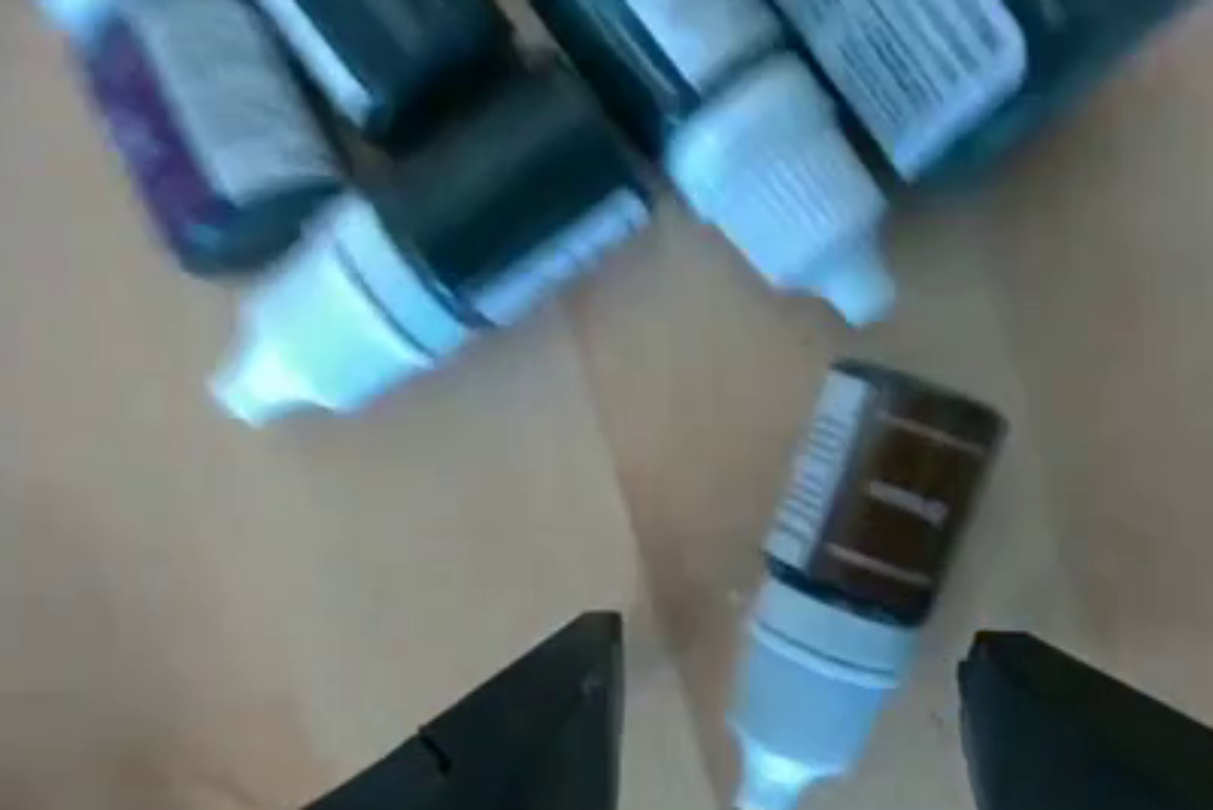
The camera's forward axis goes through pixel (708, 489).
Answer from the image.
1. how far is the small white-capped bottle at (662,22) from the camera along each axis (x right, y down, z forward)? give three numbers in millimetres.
-4, -42, 88
